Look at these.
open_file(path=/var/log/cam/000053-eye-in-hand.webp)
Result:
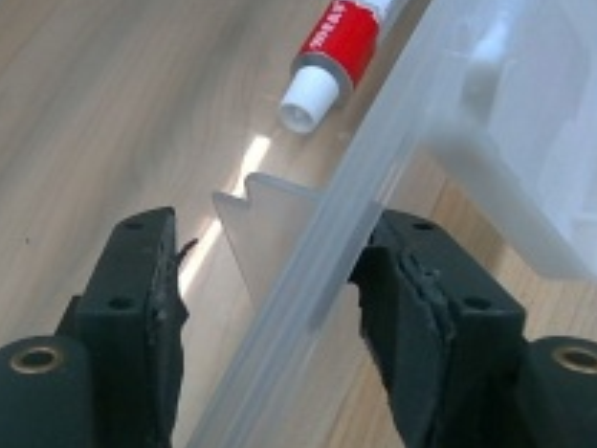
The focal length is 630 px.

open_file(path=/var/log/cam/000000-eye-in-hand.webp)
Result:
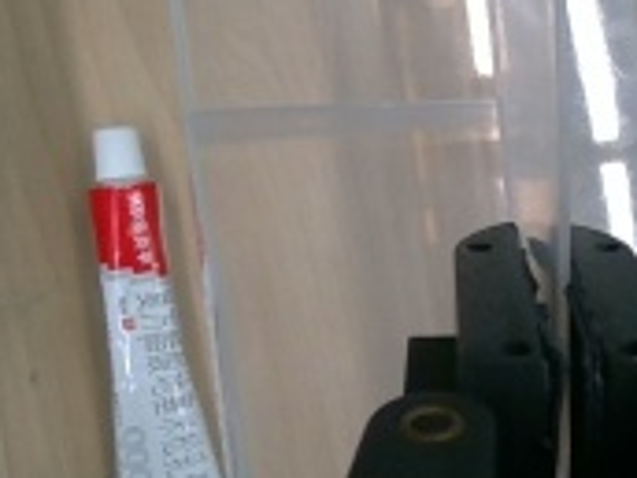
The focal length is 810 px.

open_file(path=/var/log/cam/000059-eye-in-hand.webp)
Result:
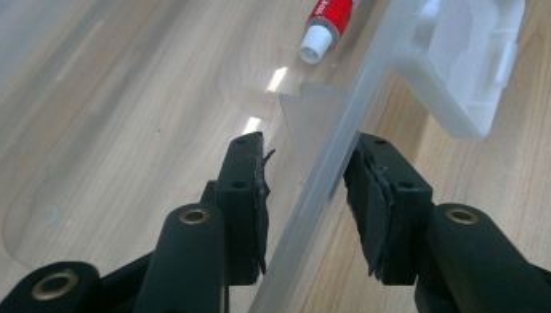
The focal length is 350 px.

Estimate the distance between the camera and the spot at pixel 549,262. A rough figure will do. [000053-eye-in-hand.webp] 12 cm.
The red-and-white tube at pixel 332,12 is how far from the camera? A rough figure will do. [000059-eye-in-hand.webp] 19 cm.
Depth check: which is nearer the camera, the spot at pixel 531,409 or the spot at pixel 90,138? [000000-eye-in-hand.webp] The spot at pixel 531,409.
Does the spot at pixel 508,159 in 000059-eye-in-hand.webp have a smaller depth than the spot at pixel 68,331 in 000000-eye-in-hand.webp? Yes.
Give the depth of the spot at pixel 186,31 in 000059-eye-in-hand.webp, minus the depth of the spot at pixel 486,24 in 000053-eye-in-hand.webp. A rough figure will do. 14 cm.
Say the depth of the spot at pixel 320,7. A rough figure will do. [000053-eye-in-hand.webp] 24 cm.
